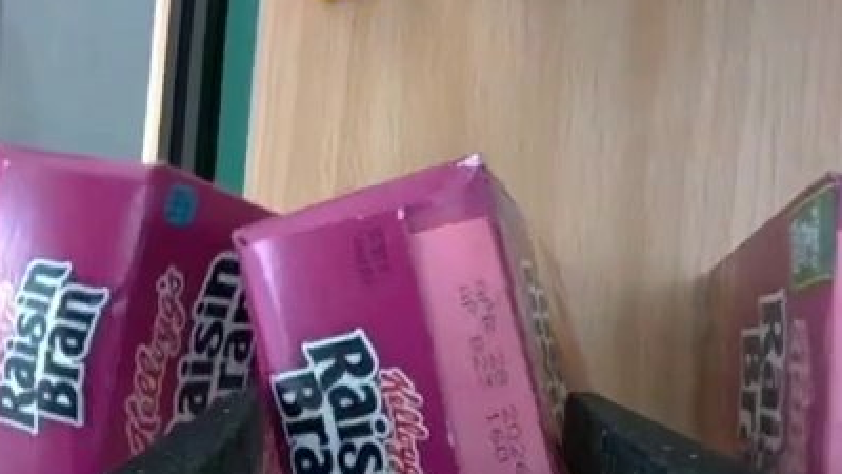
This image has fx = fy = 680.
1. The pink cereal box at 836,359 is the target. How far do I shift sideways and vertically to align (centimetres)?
Slide 4.8 cm right and 2.1 cm up.
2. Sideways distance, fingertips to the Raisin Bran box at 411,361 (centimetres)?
0.2 cm left.
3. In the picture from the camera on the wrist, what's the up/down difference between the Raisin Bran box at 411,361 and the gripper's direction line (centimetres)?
Offset is 1.5 cm up.
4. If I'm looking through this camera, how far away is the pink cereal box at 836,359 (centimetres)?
Maybe 8.1 cm.
